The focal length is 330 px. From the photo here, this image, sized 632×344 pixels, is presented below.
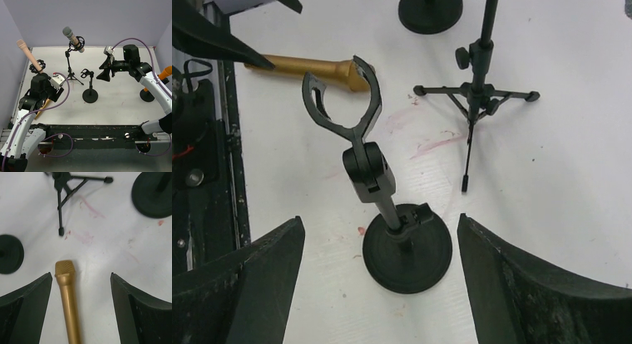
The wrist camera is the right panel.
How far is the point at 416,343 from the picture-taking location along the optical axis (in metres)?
0.383

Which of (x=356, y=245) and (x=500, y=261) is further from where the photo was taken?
(x=356, y=245)

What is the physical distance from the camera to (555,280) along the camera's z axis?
76 mm

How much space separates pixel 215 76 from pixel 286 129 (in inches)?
7.41

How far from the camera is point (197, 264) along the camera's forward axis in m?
0.448

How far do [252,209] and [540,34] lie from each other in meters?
0.520

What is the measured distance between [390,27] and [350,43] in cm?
7.4

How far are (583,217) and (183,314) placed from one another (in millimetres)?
447

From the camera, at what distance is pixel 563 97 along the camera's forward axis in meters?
0.481

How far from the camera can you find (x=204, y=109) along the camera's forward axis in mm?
538

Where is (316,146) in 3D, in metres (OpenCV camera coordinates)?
(-0.131, -0.038, 0.498)

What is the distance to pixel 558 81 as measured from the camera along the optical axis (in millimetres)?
492

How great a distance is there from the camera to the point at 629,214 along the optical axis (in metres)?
0.410

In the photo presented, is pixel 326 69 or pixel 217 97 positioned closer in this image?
pixel 326 69

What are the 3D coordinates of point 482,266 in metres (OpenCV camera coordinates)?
(0.027, 0.032, 0.110)

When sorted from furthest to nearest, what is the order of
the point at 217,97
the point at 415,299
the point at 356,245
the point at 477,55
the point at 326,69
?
the point at 217,97, the point at 326,69, the point at 356,245, the point at 415,299, the point at 477,55

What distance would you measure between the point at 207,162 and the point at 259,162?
84 millimetres

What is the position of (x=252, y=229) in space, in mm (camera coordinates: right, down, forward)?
(-214, 83, 461)

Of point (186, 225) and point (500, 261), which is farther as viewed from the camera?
point (186, 225)

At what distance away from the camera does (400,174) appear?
0.466 meters

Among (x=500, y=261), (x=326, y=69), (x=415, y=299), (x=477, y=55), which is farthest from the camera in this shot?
(x=326, y=69)

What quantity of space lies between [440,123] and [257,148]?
28.8cm

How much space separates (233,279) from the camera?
8.3cm
